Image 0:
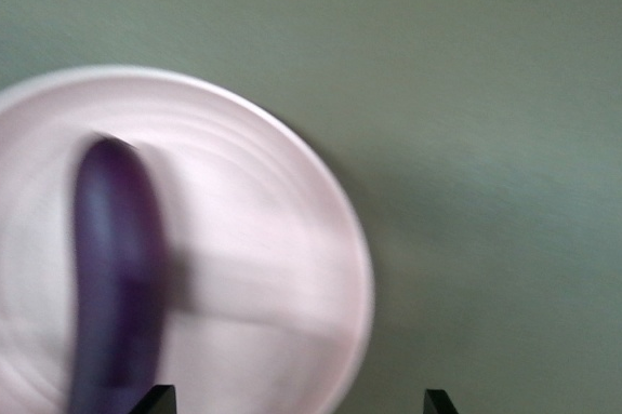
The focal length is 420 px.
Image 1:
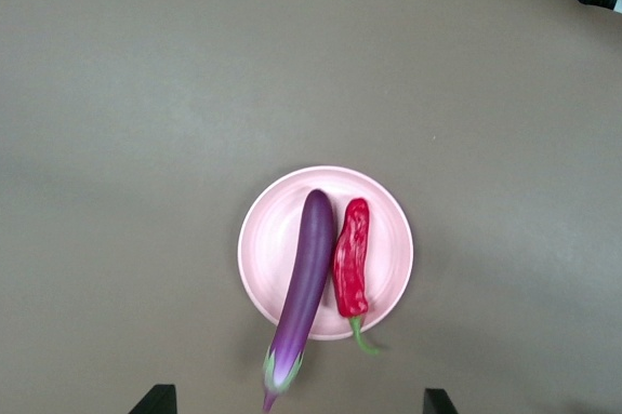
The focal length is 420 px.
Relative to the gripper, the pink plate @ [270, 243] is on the left.
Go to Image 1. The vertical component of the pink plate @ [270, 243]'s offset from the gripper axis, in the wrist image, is 4.5 centimeters up.
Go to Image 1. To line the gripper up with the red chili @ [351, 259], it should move 3.6 centimeters right and 2.9 centimeters up.
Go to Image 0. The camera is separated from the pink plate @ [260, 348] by 21.6 centimeters.
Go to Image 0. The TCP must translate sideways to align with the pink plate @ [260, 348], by 2.4 centimeters left.
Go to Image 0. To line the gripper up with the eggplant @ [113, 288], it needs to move 7.2 centimeters left.
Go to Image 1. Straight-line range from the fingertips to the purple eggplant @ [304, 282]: 29.2 centimeters.
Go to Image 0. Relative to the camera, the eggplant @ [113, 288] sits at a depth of 16.0 centimeters.
